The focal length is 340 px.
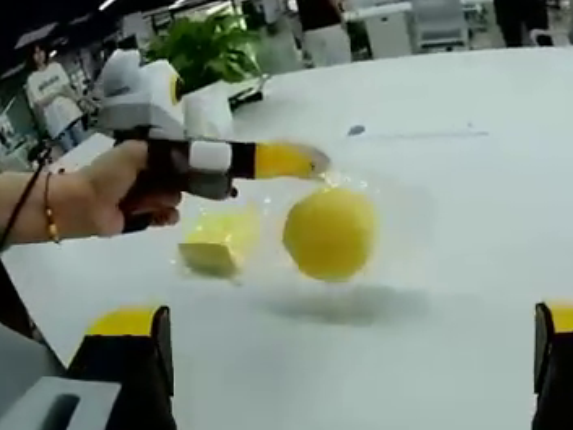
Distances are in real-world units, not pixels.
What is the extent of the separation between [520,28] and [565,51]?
1806 mm

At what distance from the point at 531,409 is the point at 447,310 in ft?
0.386

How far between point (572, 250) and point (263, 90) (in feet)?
3.582

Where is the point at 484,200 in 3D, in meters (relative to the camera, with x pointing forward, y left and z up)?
(0.349, -0.226, 0.011)

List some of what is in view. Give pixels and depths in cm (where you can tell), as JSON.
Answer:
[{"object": "clear plastic bag", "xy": [392, 216]}, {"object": "white table", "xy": [513, 198], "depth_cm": 33.0}, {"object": "strip", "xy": [422, 133], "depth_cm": 53.0}, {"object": "round yellow silicone sample", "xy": [328, 232], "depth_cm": 26.2}, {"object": "paler yellow block", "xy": [219, 242], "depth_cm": 39.3}, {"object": "potted plant", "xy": [208, 46], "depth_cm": 75.4}]

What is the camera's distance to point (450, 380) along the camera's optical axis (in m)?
0.213

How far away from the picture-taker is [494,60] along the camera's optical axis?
0.740 metres

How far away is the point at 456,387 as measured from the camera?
0.206 metres

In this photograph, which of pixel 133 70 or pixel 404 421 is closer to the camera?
pixel 404 421

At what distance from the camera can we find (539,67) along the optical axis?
24.03 inches

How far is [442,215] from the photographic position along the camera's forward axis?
35.8 centimetres

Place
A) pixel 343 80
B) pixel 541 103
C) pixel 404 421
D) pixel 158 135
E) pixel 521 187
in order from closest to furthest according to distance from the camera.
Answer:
pixel 404 421 < pixel 158 135 < pixel 521 187 < pixel 541 103 < pixel 343 80

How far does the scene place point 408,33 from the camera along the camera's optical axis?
265.6 centimetres

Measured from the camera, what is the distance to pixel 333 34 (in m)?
2.781

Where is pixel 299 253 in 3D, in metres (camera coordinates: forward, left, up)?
(0.278, -0.010, -0.032)

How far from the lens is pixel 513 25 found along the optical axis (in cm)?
189.5

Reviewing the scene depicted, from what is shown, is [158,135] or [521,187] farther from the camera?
[521,187]

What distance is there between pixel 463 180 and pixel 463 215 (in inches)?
2.69
